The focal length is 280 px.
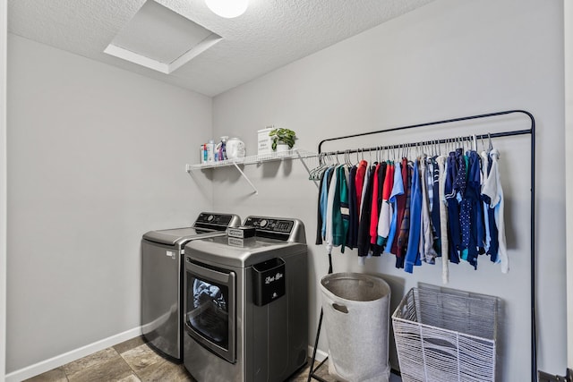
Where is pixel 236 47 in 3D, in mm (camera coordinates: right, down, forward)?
(-385, -1111, 2152)

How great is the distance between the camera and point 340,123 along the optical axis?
6.84ft

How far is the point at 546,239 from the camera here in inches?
51.8

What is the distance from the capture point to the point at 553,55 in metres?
1.31

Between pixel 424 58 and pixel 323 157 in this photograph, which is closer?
pixel 424 58

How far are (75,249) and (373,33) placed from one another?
2.76 m

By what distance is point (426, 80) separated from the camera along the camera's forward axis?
1685 mm

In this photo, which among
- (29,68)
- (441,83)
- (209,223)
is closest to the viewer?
(441,83)

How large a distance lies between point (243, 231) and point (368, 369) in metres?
1.18

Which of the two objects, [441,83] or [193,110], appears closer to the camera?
[441,83]

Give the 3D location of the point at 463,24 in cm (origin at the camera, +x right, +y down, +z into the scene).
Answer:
(99, -94, 156)

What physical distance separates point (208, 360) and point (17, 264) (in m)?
1.50

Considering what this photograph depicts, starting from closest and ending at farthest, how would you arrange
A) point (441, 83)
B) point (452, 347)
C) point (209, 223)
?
point (452, 347)
point (441, 83)
point (209, 223)

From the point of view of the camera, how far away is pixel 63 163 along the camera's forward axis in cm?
214

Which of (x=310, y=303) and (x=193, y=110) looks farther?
(x=193, y=110)

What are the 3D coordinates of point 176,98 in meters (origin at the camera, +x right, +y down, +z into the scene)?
(-1.13, -0.95, 2.86)

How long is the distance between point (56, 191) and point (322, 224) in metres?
2.02

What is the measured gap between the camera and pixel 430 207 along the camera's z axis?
1386 millimetres

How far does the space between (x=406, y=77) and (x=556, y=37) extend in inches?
26.8

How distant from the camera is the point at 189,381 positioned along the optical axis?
1.93 meters

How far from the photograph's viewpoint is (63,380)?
1.94 m

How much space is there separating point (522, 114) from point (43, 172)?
306 centimetres

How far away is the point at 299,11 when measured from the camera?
1.74 meters
